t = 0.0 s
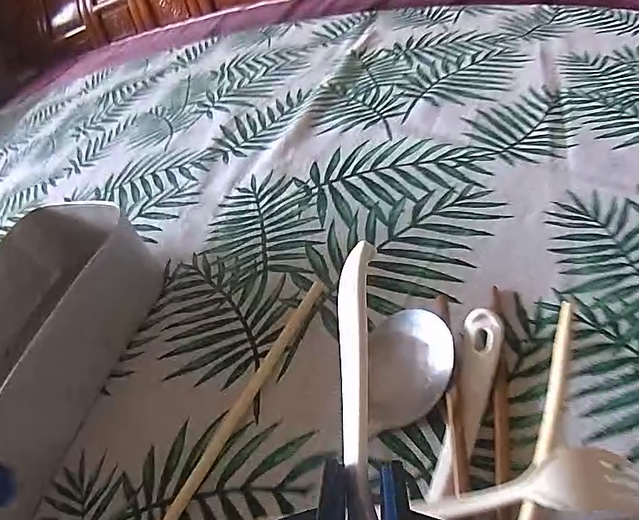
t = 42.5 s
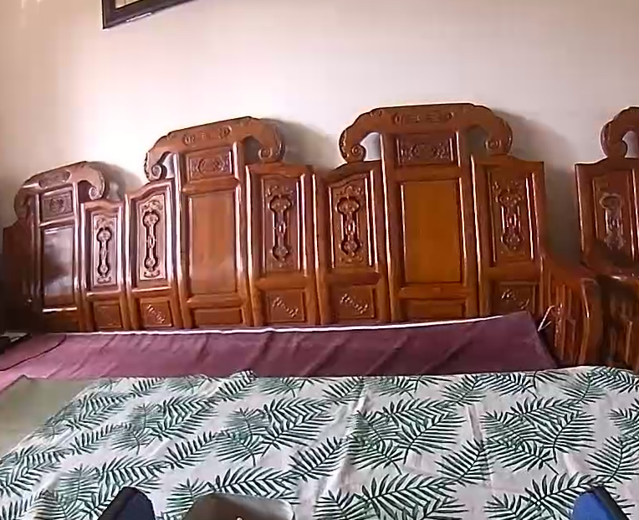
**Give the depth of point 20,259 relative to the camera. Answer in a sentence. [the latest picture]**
The depth is 193.1 centimetres.

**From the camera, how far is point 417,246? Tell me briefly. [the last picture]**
Close to 151.9 centimetres.

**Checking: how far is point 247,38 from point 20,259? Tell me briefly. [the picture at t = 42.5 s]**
Around 127.3 centimetres, point to point.

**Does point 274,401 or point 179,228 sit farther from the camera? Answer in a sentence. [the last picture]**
Point 179,228 is further away.

